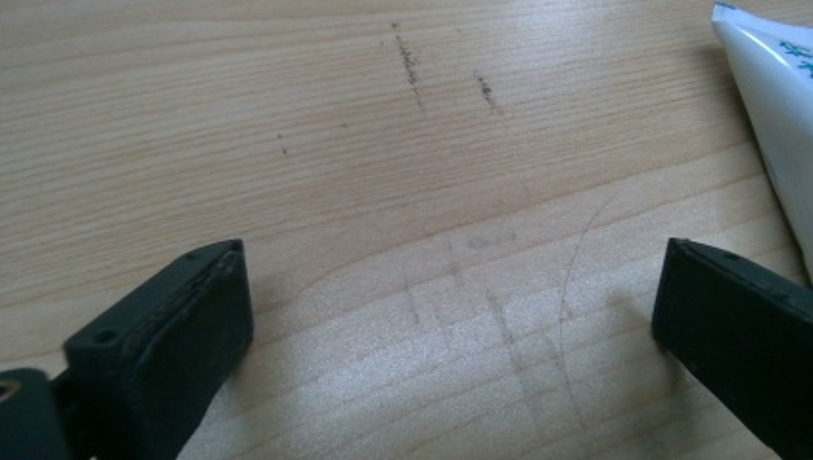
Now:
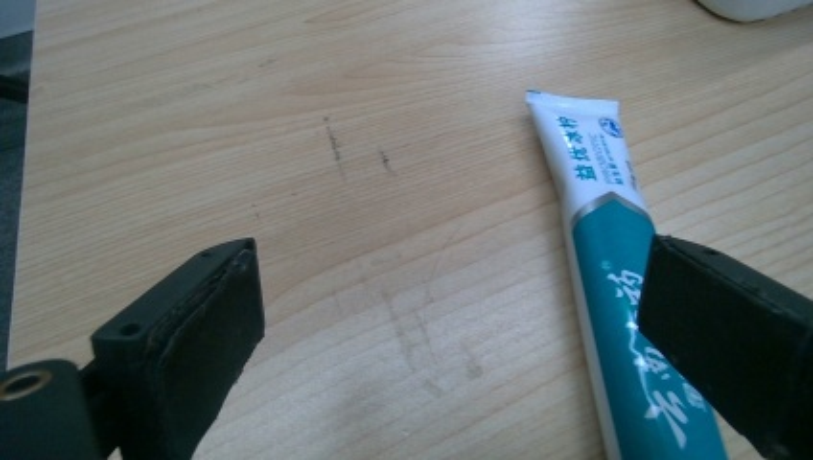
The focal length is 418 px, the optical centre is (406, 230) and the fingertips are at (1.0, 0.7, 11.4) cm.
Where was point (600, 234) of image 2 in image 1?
out of view
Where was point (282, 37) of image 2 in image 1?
out of view
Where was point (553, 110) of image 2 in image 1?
[764, 33]
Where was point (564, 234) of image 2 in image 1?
[792, 224]
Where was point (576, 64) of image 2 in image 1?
out of view
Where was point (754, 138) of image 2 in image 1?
out of view
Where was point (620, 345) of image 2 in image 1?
out of view
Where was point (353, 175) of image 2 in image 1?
[437, 106]
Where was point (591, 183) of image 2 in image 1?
out of view
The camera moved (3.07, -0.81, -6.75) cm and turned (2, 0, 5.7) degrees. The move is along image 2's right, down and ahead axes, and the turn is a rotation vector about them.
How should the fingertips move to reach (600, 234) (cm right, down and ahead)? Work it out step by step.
Same point in image 1: out of view, so can't triangulate
Depth ≈ 15.0 cm
Right of the camera = (x − centre x) × depth / focal length = (600 − 406) × 15.0 / 418 = 7.0 cm
Down from the camera = (y − centre y) × depth / focal length = (234 − 230) × 15.0 / 418 = 0.1 cm
From the fingertips = (right, down, depth) − fingertips = (7.0, 0.1, 15.0) − (1.0, 0.7, 11.4) = (6.0, -0.6, 3.6) cm
Between the fingers? no
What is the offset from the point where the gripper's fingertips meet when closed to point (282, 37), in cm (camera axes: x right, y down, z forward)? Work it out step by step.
Same point in image 1: out of view, so can't triangulate
Depth ≈ 24.6 cm
Right of the camera ≈ -7.4 cm
Down from the camera ≈ -11.5 cm
From the fingertips = (right, down, depth) − fingertips = (-7.4, -11.5, 24.6) − (1.0, 0.7, 11.4) = (-8.4, -12.2, 13.2) cm
Between the fingers? no
